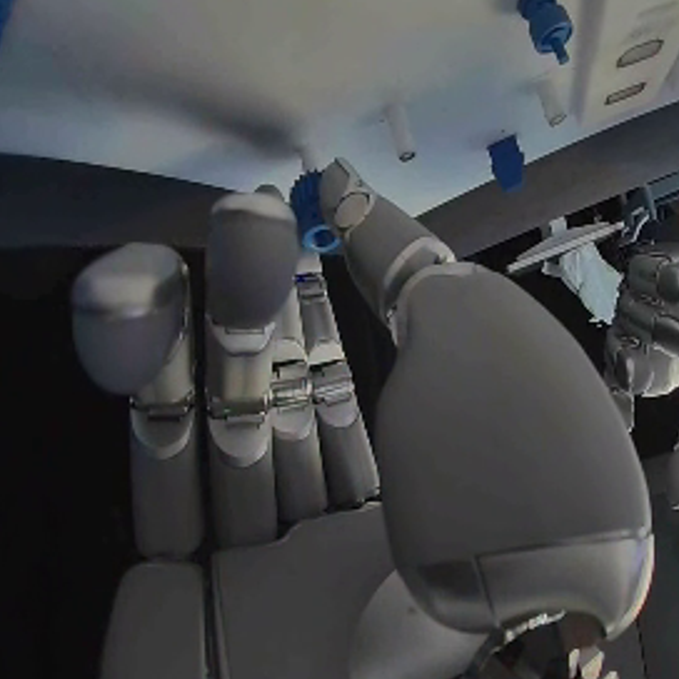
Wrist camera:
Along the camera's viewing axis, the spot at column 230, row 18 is seven centimetres out.
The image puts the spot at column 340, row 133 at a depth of thirteen centimetres.
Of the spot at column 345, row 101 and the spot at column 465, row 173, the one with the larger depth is the spot at column 465, row 173.
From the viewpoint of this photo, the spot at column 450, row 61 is ten centimetres away.
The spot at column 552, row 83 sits twelve centimetres from the camera.
